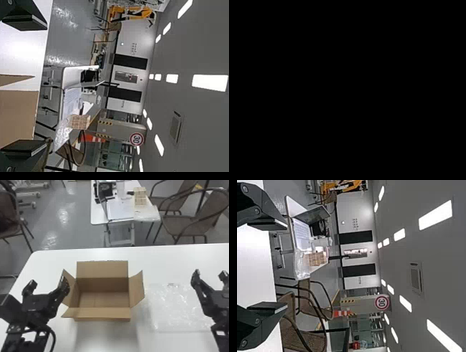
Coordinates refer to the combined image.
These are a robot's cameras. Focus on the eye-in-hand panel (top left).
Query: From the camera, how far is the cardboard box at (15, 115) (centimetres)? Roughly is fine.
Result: About 30 cm.
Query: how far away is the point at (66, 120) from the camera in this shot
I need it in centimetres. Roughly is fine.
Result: About 122 cm.
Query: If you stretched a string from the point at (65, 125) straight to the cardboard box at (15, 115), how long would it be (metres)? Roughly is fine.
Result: About 0.97 m.
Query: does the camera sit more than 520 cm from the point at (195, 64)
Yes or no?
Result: No.
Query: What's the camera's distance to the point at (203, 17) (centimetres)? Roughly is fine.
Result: About 367 cm.
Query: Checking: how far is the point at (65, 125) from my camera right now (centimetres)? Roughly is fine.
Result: About 122 cm.
